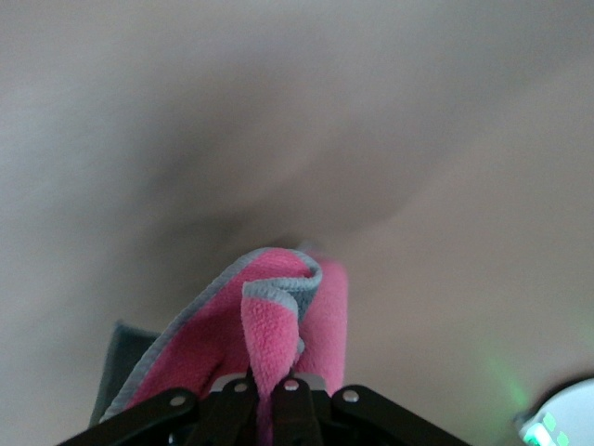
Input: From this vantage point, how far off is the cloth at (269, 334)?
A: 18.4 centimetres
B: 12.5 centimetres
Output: B
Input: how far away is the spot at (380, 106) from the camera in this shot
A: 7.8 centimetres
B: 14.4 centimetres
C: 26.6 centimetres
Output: C
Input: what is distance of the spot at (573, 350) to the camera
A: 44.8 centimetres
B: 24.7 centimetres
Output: A
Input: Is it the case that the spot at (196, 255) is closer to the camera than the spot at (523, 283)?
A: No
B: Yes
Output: B
